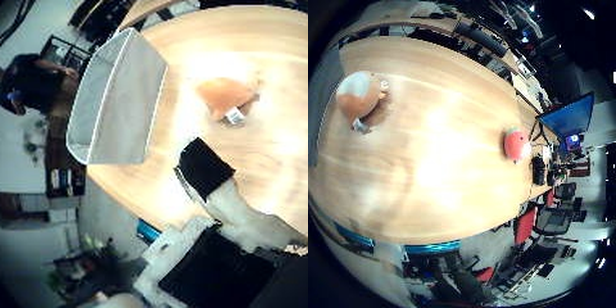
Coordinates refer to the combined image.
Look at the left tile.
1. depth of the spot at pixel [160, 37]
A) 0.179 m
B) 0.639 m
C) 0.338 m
C)
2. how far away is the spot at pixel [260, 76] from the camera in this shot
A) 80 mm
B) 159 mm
B)
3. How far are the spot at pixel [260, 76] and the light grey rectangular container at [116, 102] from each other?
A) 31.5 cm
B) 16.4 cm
A)
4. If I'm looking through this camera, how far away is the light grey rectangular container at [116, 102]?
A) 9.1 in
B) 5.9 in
A)
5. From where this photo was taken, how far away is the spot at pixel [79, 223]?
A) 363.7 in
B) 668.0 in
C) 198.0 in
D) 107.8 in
D)
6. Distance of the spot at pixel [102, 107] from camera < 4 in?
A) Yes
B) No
B)
